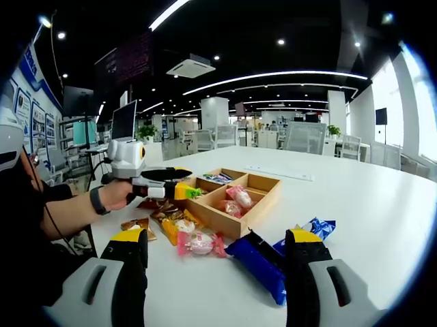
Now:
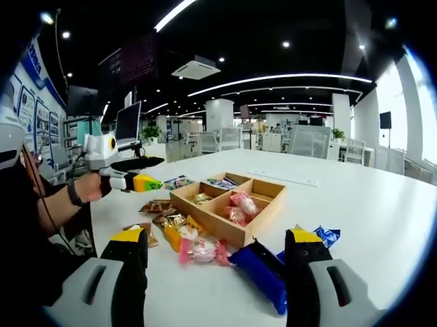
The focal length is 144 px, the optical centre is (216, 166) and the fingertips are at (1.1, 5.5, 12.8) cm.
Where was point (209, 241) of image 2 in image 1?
[206, 234]
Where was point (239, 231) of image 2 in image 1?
[235, 222]
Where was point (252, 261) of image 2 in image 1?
[249, 252]
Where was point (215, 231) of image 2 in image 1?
[211, 224]
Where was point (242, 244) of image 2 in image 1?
[238, 236]
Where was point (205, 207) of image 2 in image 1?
[201, 201]
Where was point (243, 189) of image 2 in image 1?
[238, 183]
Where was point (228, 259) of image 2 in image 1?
[225, 251]
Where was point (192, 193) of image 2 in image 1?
[188, 188]
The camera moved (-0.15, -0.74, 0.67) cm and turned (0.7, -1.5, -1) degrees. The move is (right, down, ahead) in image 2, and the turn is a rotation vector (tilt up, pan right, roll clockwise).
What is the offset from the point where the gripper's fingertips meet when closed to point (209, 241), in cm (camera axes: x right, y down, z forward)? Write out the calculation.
Same point in image 1: (206, 234)
Lens distortion: small
With the camera's turn undone = (206, 234) rotated by (-0.7, 1.5, 1) degrees = (209, 236)
Parallax in y = 236 - 241 = -5 px, too small to triangulate
Estimated depth ≈ 21.7 cm
Right of the camera ≈ -1.3 cm
Down from the camera ≈ 12.8 cm
Offset = (right, down, depth) - fingertips = (-1.3, 12.8, 21.7) - (1.1, 5.5, 12.8) = (-2.4, 7.3, 8.9) cm
Between the fingers? no
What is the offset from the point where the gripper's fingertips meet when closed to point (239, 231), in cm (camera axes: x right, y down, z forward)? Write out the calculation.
Same point in image 1: (235, 222)
Lens distortion: small
With the camera's turn undone = (235, 222) rotated by (-0.7, 1.5, 1) degrees = (238, 225)
Parallax in y = 225 - 231 = -6 px, too small to triangulate
Estimated depth ≈ 19.0 cm
Right of the camera ≈ 3.3 cm
Down from the camera ≈ 9.4 cm
Offset = (right, down, depth) - fingertips = (3.3, 9.4, 19.0) - (1.1, 5.5, 12.8) = (2.2, 3.9, 6.2) cm
Between the fingers? no
